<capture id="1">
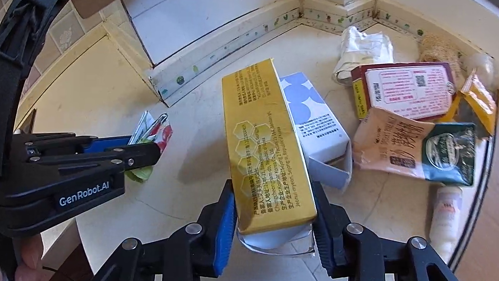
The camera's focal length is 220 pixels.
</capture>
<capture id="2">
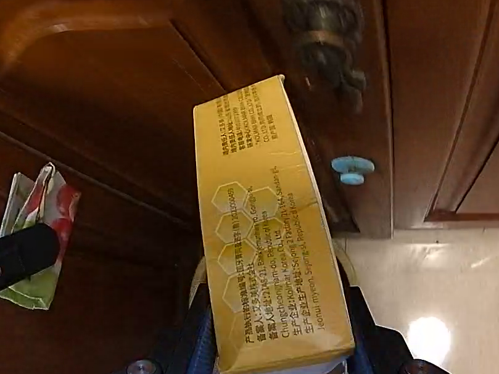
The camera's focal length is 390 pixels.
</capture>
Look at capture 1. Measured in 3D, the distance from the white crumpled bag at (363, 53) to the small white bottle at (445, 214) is 16.4 centimetres.
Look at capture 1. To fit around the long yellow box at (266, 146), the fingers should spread 3.9 centimetres.
